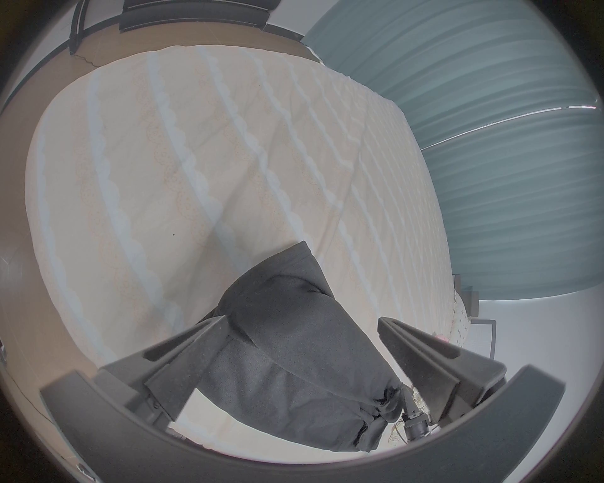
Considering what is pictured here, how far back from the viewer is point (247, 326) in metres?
0.13

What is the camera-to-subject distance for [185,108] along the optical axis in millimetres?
124

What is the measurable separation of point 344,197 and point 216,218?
193 mm

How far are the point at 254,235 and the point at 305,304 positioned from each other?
0.09m

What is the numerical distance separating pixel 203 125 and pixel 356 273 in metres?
0.28

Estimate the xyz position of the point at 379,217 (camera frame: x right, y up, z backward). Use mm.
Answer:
(159, 48, -313)

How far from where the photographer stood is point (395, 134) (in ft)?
1.76

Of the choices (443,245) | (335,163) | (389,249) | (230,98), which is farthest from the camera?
(443,245)

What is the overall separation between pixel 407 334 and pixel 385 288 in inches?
10.42

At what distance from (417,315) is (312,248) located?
458mm

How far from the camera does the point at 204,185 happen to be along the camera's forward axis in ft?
0.45

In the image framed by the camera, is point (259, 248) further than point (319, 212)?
No

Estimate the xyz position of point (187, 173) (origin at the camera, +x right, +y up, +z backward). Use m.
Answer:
(-0.107, 0.064, -0.127)

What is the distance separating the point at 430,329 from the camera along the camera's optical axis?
521 millimetres

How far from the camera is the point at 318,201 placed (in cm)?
22.1

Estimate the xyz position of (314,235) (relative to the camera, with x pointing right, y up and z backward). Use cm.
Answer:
(1.7, 0.8, -20.8)

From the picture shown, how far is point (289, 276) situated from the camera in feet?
0.50

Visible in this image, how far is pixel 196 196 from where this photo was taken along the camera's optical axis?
131 millimetres

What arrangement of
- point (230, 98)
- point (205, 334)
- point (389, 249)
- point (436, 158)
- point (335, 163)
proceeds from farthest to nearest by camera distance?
point (436, 158)
point (389, 249)
point (335, 163)
point (230, 98)
point (205, 334)

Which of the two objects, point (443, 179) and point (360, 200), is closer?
point (360, 200)

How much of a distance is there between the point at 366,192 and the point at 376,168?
10.7 centimetres

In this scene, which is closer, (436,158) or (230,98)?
(230,98)

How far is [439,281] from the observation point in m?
0.65
